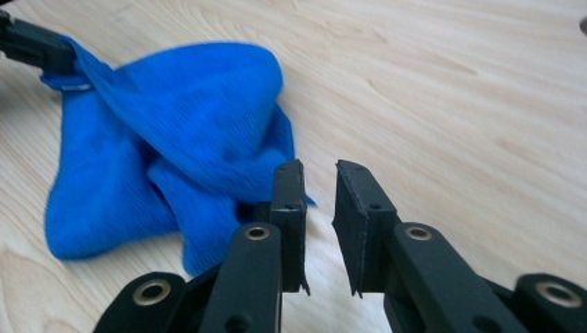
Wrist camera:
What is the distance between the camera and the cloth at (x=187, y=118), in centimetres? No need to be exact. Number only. 18
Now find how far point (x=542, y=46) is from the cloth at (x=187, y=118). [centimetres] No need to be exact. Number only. 26
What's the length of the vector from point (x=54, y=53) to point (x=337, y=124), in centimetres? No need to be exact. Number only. 21
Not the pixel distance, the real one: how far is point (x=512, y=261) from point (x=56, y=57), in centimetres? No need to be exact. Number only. 31
